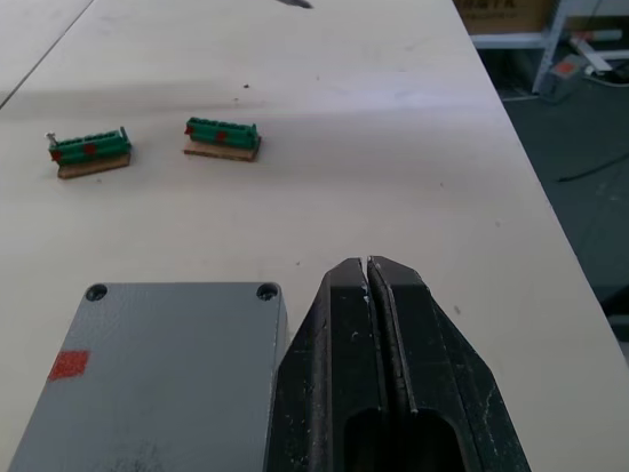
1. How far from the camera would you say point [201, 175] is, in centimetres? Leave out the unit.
28.5
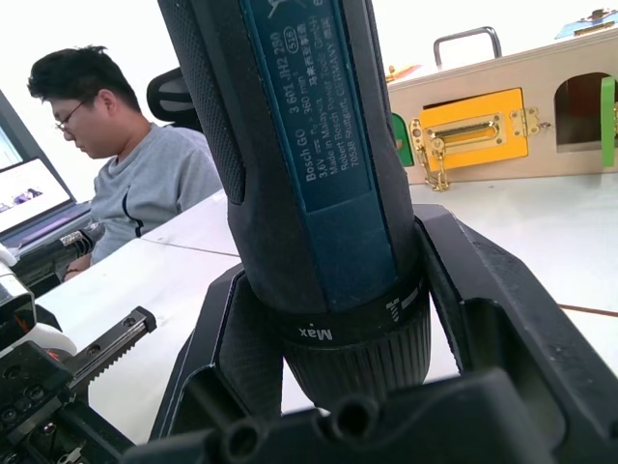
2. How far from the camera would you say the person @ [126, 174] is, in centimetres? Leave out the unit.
94.4
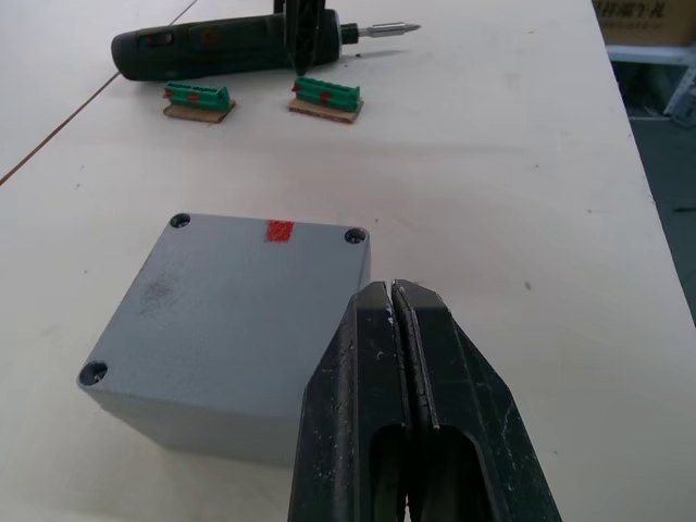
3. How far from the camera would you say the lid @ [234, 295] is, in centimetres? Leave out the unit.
13.8
